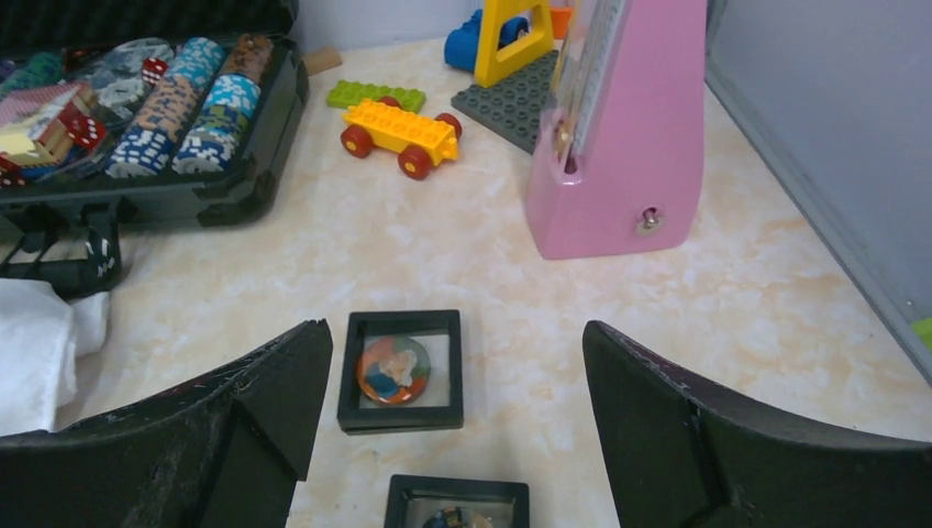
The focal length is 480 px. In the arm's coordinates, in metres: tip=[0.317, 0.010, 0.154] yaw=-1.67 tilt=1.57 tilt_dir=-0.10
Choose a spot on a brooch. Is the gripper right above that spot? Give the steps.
Brooch: pixel (394, 370)
Where the gripper would land: (485, 473)
Offset right in the picture ≈ -0.052 m
Offset up in the picture ≈ 0.055 m
Picture right, in the arm's axes = (cos(yaw), sin(yaw)) = (cos(-1.67), sin(-1.67)) = (-0.099, -0.995)
Picture up, in the arm's axes = (-sin(yaw), cos(yaw)) = (0.995, -0.099)
Move = offset right · picture right + offset up · picture up = -0.052 · (-0.099, -0.995) + 0.055 · (0.995, -0.099) = (0.060, 0.046) m
New position = tip + move = (0.317, 0.010) + (0.060, 0.046) = (0.377, 0.056) m
Length of the move = √(0.060² + 0.046²) = 0.076 m
Lined up (within 0.02 m)? 0.076 ≥ 0.02, so no
